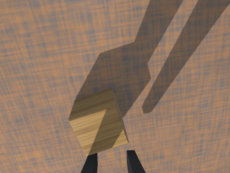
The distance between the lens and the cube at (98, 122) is 0.093 meters.
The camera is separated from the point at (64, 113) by 0.121 meters.
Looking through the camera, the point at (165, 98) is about 0.125 meters away.
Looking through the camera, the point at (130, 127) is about 0.131 meters away.
